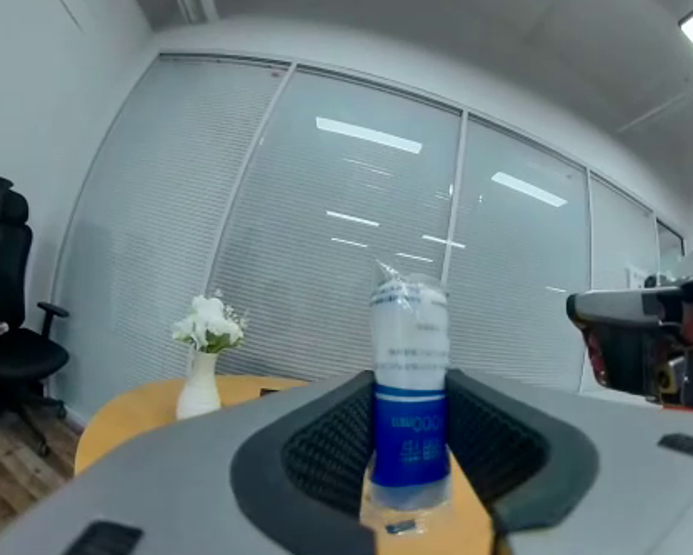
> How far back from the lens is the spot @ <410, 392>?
Around 0.10 m
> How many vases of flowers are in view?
There is one vase of flowers.
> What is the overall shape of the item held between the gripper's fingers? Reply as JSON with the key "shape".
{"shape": "cylinder"}
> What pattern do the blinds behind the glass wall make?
They make thin horizontal lines.
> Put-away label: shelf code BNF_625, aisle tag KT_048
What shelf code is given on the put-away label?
BNF_625
